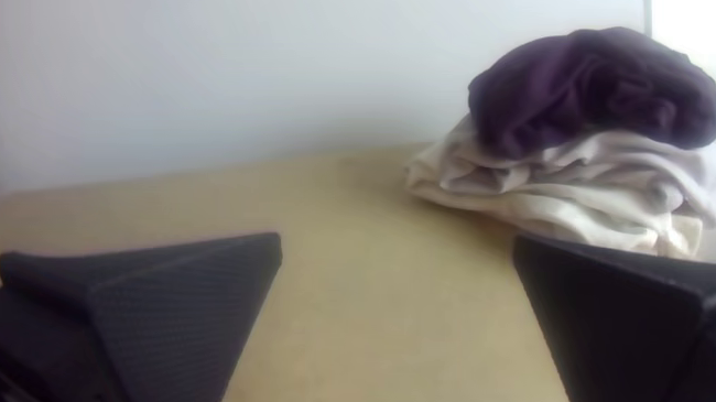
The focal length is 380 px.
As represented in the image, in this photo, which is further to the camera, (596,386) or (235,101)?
(235,101)

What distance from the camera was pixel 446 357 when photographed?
224mm

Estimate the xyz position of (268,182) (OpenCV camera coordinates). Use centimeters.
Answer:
(-12.3, -2.4, 50.9)

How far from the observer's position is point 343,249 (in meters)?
0.349

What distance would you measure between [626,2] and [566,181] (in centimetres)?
55.8

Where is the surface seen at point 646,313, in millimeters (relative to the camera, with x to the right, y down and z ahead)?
(48, 22, 49)

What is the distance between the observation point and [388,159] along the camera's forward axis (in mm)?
513

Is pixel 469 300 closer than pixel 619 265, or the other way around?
pixel 619 265

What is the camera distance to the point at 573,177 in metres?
0.257

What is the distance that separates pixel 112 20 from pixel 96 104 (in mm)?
187

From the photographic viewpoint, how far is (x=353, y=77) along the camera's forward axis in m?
0.628

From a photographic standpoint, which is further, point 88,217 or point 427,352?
point 88,217

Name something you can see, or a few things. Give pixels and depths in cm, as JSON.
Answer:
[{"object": "dark cloth", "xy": [594, 94], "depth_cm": 23.1}, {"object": "white cloth", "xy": [577, 193], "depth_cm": 25.4}]

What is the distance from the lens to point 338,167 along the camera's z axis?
1.694 ft

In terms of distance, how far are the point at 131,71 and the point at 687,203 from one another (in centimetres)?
86.2

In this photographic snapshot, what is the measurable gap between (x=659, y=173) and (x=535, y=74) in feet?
0.399

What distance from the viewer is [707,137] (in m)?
0.186

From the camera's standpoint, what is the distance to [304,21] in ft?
1.917
